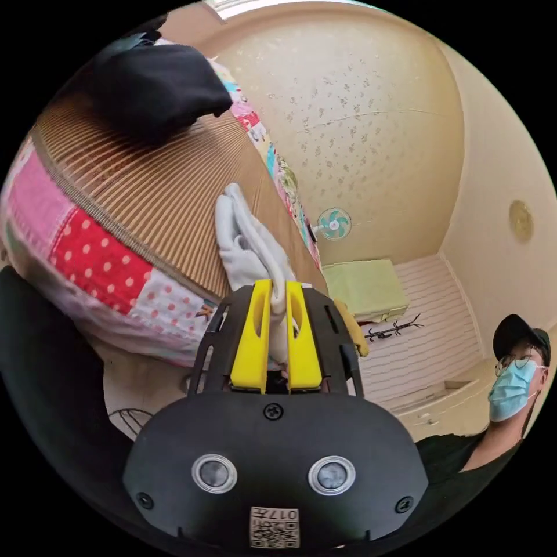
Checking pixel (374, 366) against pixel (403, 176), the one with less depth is pixel (403, 176).
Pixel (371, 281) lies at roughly 2.78 m from the camera.
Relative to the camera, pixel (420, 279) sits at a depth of 2.68 m.
